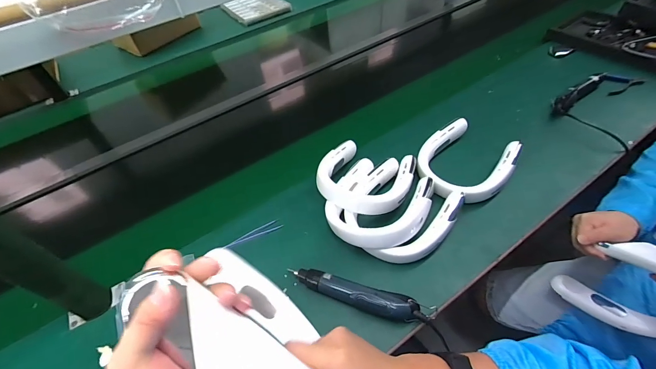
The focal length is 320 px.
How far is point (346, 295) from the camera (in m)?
0.519
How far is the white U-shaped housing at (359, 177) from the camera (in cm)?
65.3
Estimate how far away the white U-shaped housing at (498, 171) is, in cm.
68.8
